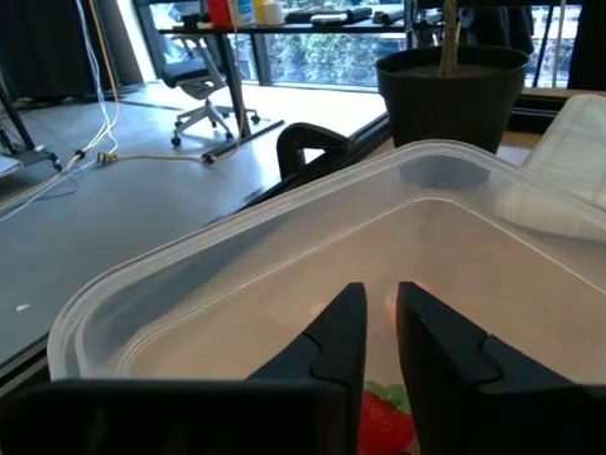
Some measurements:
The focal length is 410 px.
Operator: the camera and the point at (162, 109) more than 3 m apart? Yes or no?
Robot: yes
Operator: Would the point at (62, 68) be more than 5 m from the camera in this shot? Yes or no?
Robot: no
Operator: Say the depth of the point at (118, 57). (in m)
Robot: 4.36
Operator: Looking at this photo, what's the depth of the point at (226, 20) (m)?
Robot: 2.05
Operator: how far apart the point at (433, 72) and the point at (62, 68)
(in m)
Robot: 4.38
